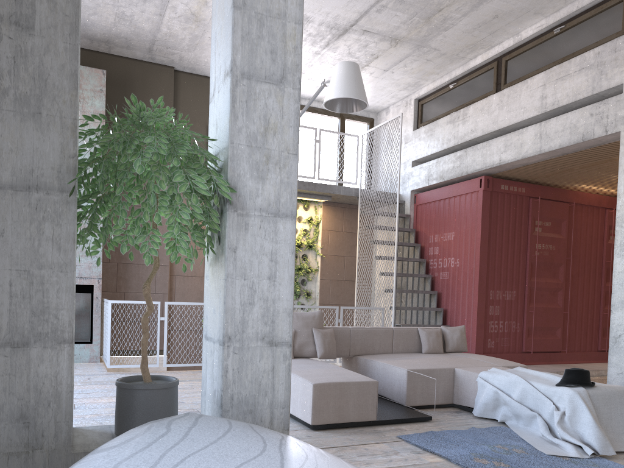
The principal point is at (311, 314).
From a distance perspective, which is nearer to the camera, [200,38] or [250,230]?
[250,230]

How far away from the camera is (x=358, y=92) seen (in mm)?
5053

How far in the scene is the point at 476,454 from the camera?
396 centimetres

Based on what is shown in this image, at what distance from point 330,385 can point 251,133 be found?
7.87 feet

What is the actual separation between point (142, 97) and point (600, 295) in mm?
8990

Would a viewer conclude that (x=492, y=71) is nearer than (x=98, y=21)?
No

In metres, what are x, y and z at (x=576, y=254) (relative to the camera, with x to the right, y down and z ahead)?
(4.74, -1.08, 9.60)

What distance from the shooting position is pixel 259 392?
3.00 meters

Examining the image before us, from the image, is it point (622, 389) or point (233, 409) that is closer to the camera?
point (233, 409)

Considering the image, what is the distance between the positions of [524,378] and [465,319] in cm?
411

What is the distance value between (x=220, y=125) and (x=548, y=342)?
8.02 metres

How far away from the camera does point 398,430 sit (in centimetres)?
474

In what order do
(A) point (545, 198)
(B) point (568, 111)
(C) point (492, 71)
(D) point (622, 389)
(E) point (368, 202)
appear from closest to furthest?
(D) point (622, 389) < (B) point (568, 111) < (C) point (492, 71) < (A) point (545, 198) < (E) point (368, 202)

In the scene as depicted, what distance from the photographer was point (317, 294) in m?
11.0

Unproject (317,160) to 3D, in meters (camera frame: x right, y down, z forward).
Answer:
(0.11, -3.16, 10.95)

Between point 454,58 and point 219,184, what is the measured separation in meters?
7.48

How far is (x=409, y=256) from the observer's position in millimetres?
10303

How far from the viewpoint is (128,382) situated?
9.30 ft

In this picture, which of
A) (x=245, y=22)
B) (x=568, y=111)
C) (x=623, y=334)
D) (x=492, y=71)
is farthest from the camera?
(x=492, y=71)

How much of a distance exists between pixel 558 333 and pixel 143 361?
27.5 ft

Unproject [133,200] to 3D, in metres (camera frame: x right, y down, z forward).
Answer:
(-1.03, -0.66, 3.09)

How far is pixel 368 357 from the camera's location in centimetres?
642

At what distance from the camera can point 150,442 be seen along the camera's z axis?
2.03 metres
